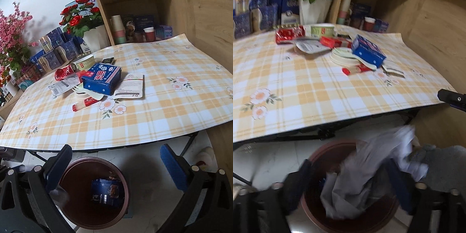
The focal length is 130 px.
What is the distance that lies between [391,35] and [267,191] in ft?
3.013

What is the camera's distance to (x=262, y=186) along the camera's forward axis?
17.83 inches

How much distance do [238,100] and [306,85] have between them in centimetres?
13.3

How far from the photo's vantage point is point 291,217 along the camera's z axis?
0.397 m

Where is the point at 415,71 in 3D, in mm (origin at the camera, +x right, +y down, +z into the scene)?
(236, -168, 404)

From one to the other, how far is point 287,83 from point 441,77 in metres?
0.640

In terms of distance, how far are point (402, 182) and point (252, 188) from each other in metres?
0.696

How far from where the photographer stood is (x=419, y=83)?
1.141 ft

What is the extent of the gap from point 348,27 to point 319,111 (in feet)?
2.059

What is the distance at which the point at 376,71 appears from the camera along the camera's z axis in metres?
0.312

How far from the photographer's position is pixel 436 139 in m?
0.686

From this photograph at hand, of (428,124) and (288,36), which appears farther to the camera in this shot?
(428,124)

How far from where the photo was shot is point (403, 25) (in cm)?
64.5

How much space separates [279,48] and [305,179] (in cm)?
37.9

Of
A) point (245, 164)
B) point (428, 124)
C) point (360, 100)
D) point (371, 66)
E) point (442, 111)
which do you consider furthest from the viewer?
point (428, 124)

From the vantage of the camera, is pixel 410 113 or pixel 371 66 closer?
pixel 371 66

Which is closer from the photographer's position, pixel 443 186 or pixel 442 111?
pixel 443 186

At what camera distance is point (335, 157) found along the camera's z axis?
1.234 feet

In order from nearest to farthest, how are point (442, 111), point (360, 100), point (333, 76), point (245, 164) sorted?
1. point (360, 100)
2. point (333, 76)
3. point (245, 164)
4. point (442, 111)

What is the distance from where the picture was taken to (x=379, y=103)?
0.763 feet

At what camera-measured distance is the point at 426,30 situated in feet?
1.901

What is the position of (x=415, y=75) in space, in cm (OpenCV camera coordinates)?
(21.9, -14.0, 37.6)

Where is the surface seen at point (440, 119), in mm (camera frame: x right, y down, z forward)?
(559, 8, 649)
